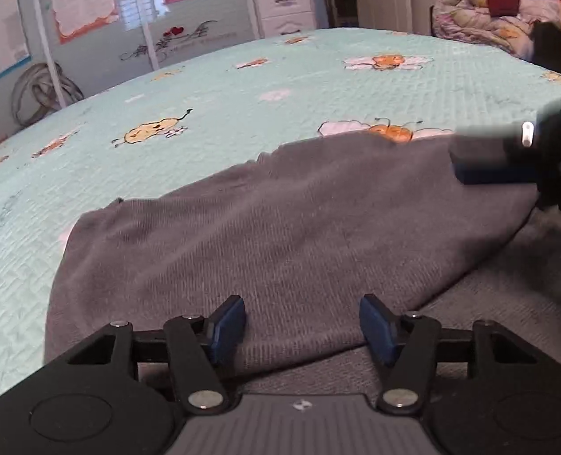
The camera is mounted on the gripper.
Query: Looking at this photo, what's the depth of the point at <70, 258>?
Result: Seen from the camera, the point at <70, 258> lies at a depth of 21.3 cm.
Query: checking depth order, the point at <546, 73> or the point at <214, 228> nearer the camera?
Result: Between the point at <214, 228> and the point at <546, 73>, the nearer to the camera turns out to be the point at <214, 228>.
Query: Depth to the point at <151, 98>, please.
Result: The point at <151, 98> appears at a camera distance of 64.7 cm.
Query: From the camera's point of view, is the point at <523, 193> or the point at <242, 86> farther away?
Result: Between the point at <242, 86> and the point at <523, 193>, the more distant from the lens is the point at <242, 86>.
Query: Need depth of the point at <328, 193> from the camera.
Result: The point at <328, 193> sits 21.4 cm from the camera.
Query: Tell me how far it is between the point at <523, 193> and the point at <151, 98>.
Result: The actual distance between the point at <523, 193> and the point at <151, 98> is close to 70.0 cm.
